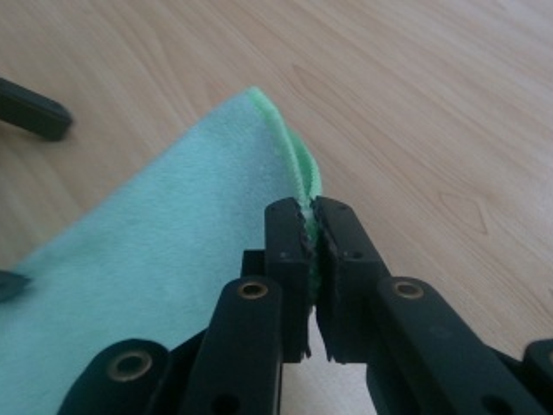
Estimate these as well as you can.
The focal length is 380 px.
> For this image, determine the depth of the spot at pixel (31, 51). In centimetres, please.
approximately 25.1 cm
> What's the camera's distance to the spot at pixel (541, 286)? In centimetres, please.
approximately 18.1 cm
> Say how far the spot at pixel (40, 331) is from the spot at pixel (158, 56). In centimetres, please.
approximately 18.0 cm
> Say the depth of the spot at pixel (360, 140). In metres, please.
approximately 0.220 m
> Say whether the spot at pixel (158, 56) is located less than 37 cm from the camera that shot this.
yes
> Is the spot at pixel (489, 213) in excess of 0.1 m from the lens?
yes
